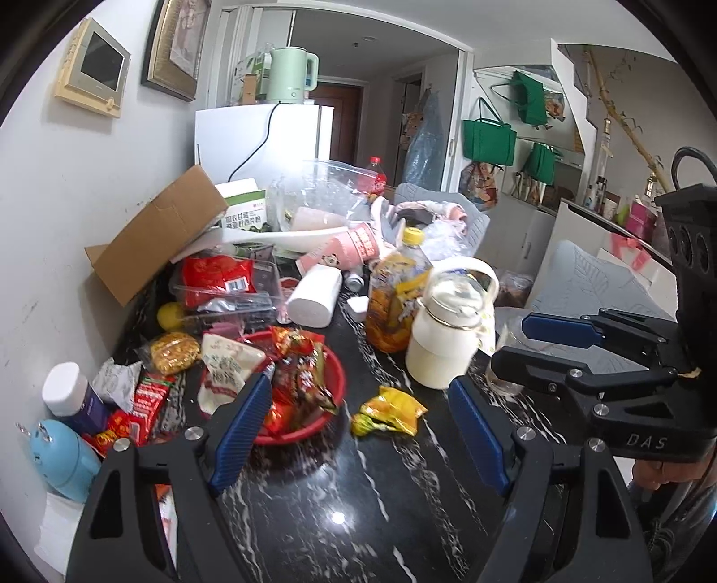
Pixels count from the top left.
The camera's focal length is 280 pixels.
The distance from the camera to the point at (590, 278) comes out to fifty-three centimetres.
The direct distance between the point at (420, 189) and the point at (590, 278) works out to sixty-three centimetres.
Between the point at (379, 93) and the point at (420, 189), the one that lies farther from the camera is the point at (379, 93).
The image puts the point at (430, 319) at a depth of thirty-five centimetres.
